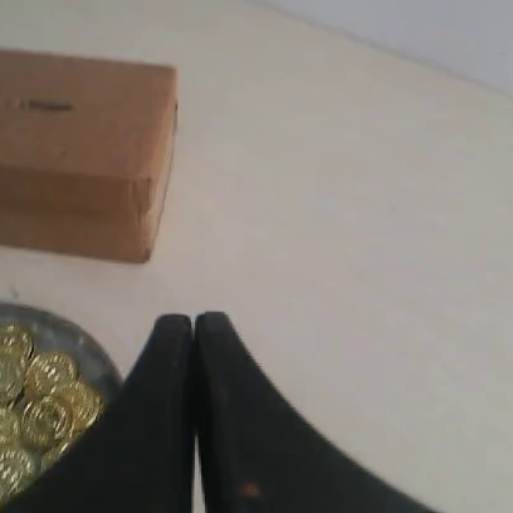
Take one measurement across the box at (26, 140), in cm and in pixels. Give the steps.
True size ~ 15.6 cm
Opposite edges: (14, 245), (36, 53)
Size in the image = sqrt((36 - 14)**2 + (245 - 53)**2) = 193 px
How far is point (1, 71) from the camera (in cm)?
49.1
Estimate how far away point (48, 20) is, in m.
0.727
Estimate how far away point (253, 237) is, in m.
0.513
